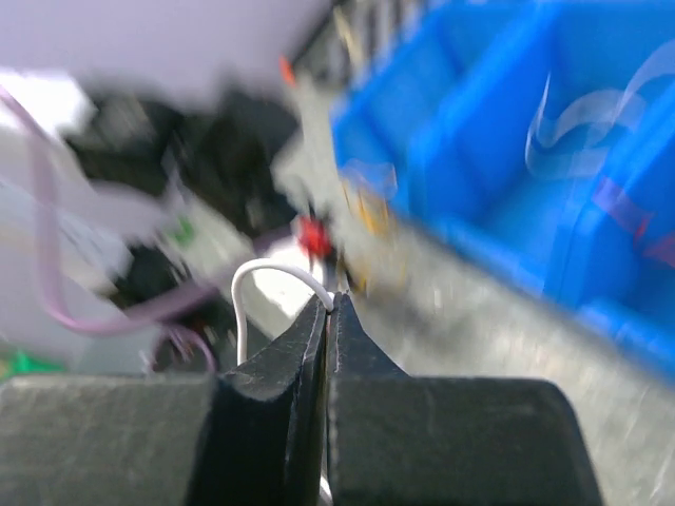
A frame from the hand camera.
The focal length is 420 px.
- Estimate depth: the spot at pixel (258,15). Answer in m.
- 0.849 metres.
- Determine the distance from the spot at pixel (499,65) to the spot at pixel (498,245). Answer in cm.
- 16.5 centimetres.
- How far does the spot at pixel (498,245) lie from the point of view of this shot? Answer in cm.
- 40.5 centimetres.
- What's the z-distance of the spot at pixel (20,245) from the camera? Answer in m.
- 0.442 metres.
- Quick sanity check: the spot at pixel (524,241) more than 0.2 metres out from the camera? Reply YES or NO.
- YES.
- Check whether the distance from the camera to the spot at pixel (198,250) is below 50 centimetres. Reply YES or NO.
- NO.
